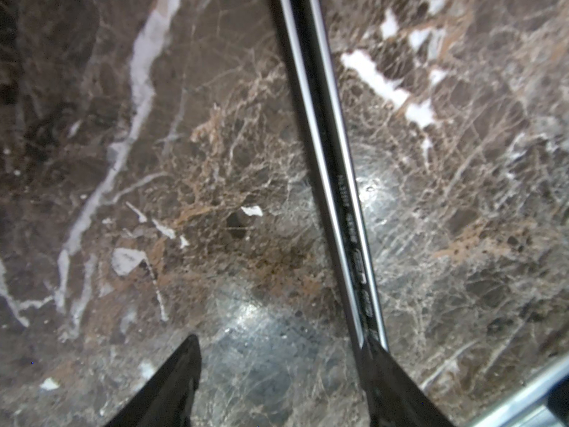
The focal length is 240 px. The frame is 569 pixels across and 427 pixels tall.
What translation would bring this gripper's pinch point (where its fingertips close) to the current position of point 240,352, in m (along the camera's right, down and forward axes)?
(-0.018, 0.009, 0.014)

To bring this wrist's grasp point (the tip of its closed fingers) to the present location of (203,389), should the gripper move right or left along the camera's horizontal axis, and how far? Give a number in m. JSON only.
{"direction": "left", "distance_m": 0.037}

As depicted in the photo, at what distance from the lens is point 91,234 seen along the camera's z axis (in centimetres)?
9.1

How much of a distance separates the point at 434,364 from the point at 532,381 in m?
0.056

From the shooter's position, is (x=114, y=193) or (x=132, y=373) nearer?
(x=114, y=193)

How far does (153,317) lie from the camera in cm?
10.2

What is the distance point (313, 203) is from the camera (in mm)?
93

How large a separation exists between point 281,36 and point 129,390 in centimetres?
15.4

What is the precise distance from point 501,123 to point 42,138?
16.4cm

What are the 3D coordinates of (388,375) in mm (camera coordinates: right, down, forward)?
(32, 47, 75)

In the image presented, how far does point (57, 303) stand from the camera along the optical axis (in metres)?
0.097

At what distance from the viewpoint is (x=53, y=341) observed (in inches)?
4.01

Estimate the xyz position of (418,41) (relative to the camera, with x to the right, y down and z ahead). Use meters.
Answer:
(0.045, -0.054, 0.081)

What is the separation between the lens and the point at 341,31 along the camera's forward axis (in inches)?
3.10

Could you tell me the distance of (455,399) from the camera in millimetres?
125

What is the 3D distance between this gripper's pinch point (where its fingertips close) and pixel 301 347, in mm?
19

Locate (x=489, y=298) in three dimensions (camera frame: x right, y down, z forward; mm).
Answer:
(93, 36, 110)

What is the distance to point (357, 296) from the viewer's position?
103mm

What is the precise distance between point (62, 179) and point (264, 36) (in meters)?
0.085

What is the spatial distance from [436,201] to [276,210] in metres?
0.063

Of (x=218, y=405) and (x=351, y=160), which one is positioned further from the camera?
(x=218, y=405)

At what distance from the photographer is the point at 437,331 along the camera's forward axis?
11.3 cm

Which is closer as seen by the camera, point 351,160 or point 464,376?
point 351,160

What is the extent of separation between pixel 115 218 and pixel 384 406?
0.113 meters

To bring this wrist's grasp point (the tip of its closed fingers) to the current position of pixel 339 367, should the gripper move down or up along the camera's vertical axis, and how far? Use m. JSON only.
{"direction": "down", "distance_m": 0.018}
